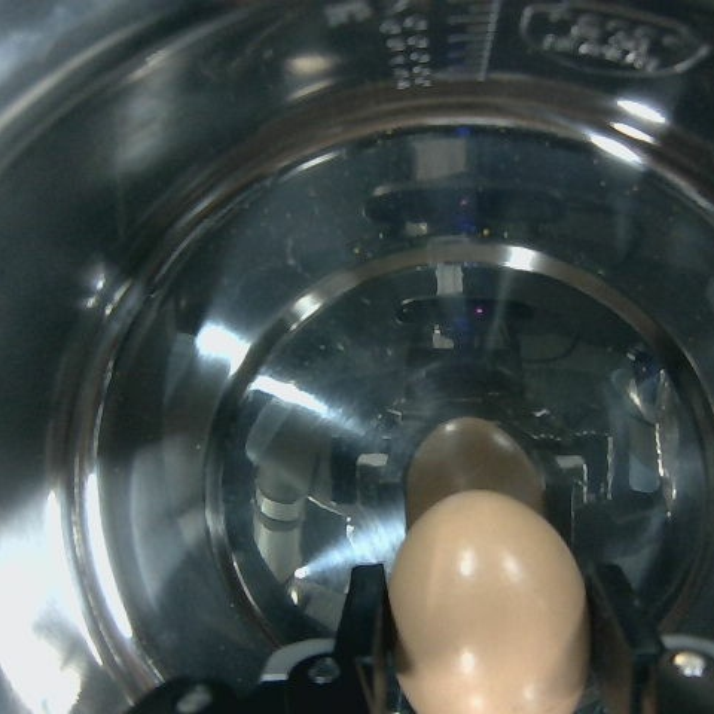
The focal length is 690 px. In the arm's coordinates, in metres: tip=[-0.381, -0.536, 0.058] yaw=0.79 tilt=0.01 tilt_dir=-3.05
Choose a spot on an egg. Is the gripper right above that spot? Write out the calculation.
Egg: at (484, 588)
Where the gripper would land: (484, 607)
Error right in the picture ≈ -0.002 m
Error up in the picture ≈ 0.021 m
Picture right, in the arm's axes = (cos(yaw), sin(yaw)) = (cos(0.79), sin(0.79)) = (0.704, 0.710)
Picture up, in the arm's axes = (-sin(yaw), cos(yaw)) = (-0.710, 0.704)
Move = error right × picture right + error up × picture up = -0.002 × (0.704, 0.710) + 0.021 × (-0.710, 0.704) = (-0.016, 0.013) m
Target = tip + move = (-0.381, -0.536) + (-0.016, 0.013) = (-0.397, -0.523) m
Length of the move = √((-0.016)² + 0.013²) = 0.021 m
Lined up (within 0.02 m)? 0.021 ≥ 0.02, so no
